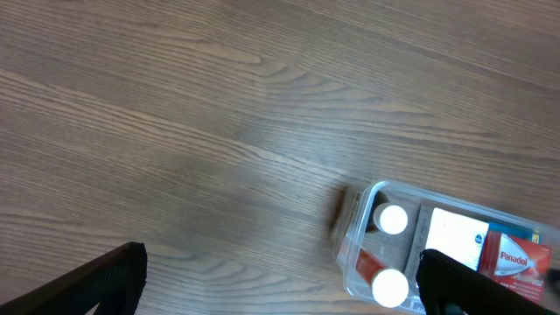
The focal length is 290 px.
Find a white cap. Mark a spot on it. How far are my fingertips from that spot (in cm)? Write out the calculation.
Where the fingertips would meet: pixel (278, 258), depth ≈ 9.5 cm
White cap: pixel (389, 283), depth ≈ 26.2 cm
Ahead = object depth − fingertip depth = 26.2 − 9.5 = 16.7 cm
Right of the fingertips ≈ 10.2 cm
Down from the fingertips ≈ 8.2 cm
Straight-line distance = √(ahead² + right² + down²) = √(16.7² + 10.2² + 8.2²) = 21.2 cm
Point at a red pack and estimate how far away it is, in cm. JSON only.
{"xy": [516, 258], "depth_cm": 35.6}
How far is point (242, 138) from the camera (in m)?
0.39
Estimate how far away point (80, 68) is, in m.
0.37
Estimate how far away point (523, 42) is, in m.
0.44
